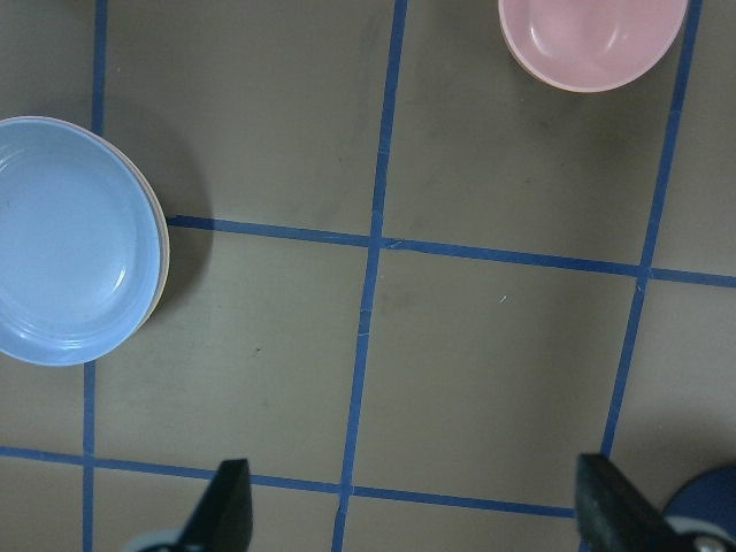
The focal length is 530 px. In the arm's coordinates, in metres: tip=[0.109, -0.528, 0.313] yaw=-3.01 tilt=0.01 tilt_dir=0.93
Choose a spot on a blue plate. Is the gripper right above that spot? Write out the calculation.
Blue plate: at (81, 240)
Going straight down, the gripper lands at: (387, 299)
Error right in the picture ≈ -0.264 m
Error up in the picture ≈ 0.057 m
Picture right, in the arm's axes = (cos(yaw), sin(yaw)) = (cos(-3.01), sin(-3.01)) = (-0.991, -0.131)
Picture up, in the arm's axes = (-sin(yaw), cos(yaw)) = (0.131, -0.991)
Move = error right × picture right + error up × picture up = -0.264 × (-0.991, -0.131) + 0.057 × (0.131, -0.991) = (0.269, -0.022) m
New position = tip + move = (0.109, -0.528) + (0.269, -0.022) = (0.378, -0.550) m
Distance to move = √(0.269² + (-0.022)²) = 0.270 m
Lined up (within 0.02 m)? 0.270 ≥ 0.02, so no
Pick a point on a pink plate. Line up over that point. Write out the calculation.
Pink plate: at (579, 45)
Going straight down, the gripper lands at: (387, 299)
Error right in the picture ≈ 0.155 m
Error up in the picture ≈ 0.206 m
Picture right, in the arm's axes = (cos(yaw), sin(yaw)) = (cos(-3.01), sin(-3.01)) = (-0.991, -0.131)
Picture up, in the arm's axes = (-sin(yaw), cos(yaw)) = (0.131, -0.991)
Move = error right × picture right + error up × picture up = 0.155 × (-0.991, -0.131) + 0.206 × (0.131, -0.991) = (-0.127, -0.224) m
New position = tip + move = (0.109, -0.528) + (-0.127, -0.224) = (-0.018, -0.752) m
Distance to move = √((-0.127)² + (-0.224)²) = 0.257 m
Lined up already (within 0.02 m)? 0.257 ≥ 0.02, so no
